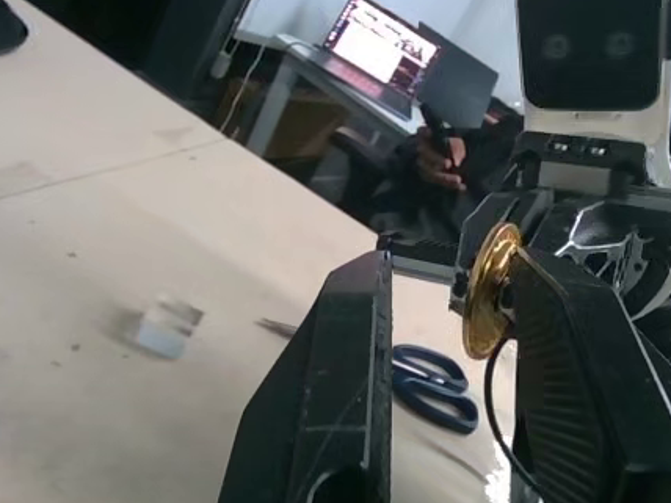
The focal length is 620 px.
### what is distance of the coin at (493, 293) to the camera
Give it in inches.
Somewhere near 4.2 in.

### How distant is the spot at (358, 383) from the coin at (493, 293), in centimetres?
I'd say 4.7 cm.

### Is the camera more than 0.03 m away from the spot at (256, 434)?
Yes.

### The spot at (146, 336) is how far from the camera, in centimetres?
Roughly 34.7 cm.

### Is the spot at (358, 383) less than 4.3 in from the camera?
Yes.

